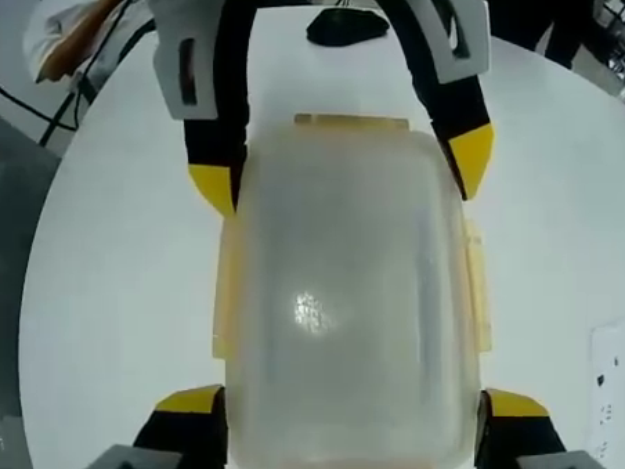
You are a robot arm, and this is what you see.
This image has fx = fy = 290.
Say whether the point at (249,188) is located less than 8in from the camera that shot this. yep
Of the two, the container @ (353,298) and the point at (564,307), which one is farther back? the point at (564,307)
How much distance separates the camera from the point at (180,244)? around 8in
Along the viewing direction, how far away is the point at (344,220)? around 6in
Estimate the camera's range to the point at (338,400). around 5in
